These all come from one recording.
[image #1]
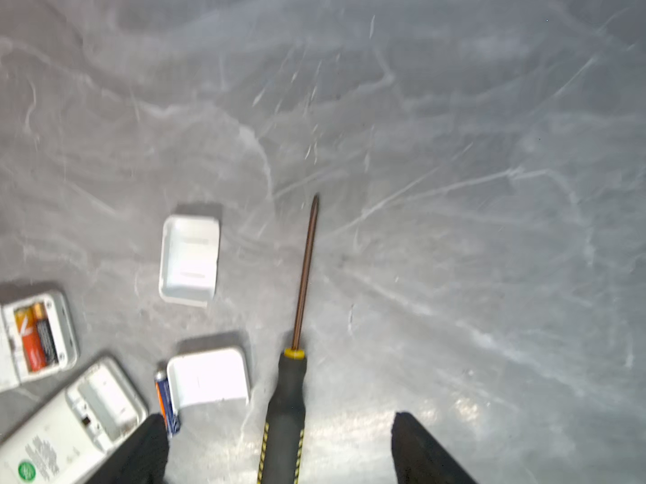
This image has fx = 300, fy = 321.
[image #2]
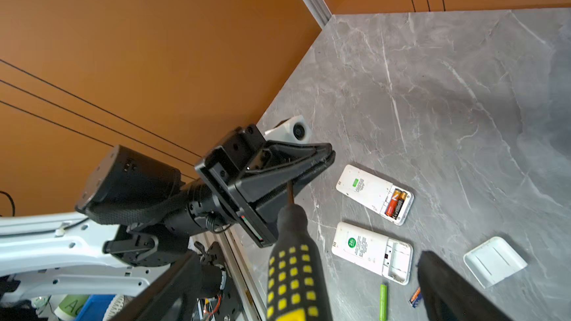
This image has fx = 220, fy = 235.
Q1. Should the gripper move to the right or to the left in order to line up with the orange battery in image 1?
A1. left

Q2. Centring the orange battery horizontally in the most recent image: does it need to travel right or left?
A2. left

